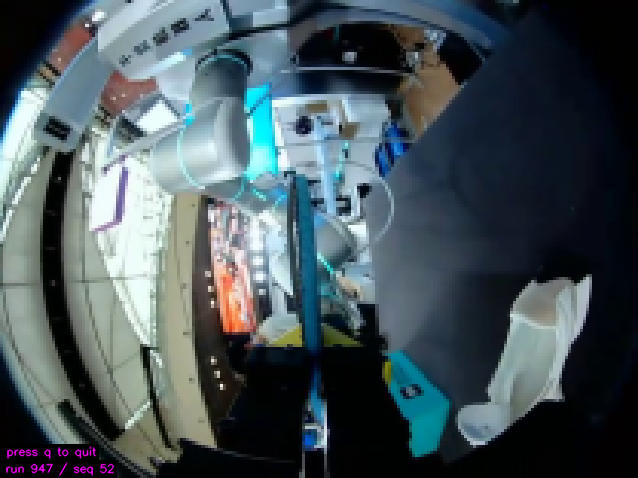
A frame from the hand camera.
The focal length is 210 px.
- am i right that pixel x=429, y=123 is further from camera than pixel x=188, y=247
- no
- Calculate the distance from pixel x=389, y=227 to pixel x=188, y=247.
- ~6.23 meters
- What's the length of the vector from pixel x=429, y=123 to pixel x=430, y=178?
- ~1.37 meters
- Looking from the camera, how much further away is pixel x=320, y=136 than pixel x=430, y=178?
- ~1.99 meters
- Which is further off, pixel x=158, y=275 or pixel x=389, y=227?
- pixel x=158, y=275
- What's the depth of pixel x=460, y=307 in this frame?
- ~0.34 meters
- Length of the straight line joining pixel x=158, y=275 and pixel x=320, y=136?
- ~5.58 meters
